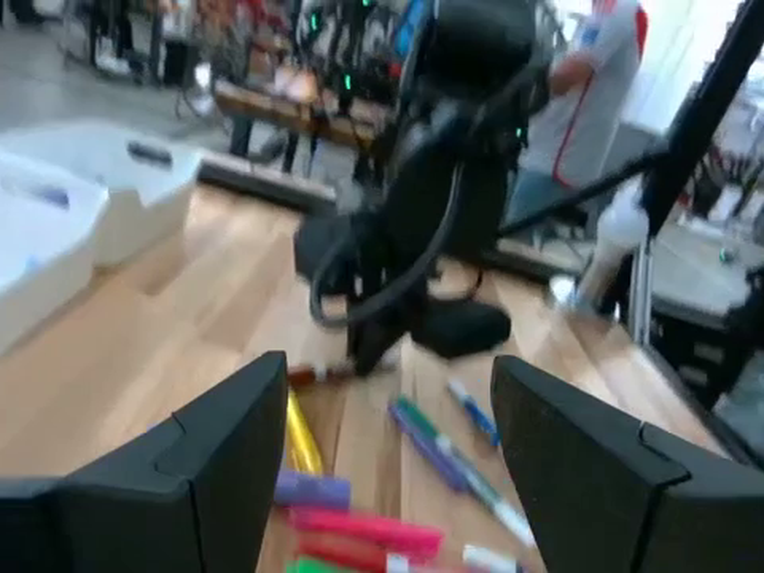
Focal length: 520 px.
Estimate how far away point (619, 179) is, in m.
0.692
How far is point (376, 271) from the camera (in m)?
0.339
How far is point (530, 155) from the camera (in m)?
1.901
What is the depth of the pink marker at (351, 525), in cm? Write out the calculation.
Actual size: about 8.5 cm
Edges: (290, 511), (439, 546)
Size in pixels = sqrt((439 - 290)^2 + (546 - 511)^2) = 153 px
Distance from the camera = focal length * actual size / size in pixels = 520 * 8.5 / 153 = 28.9 cm
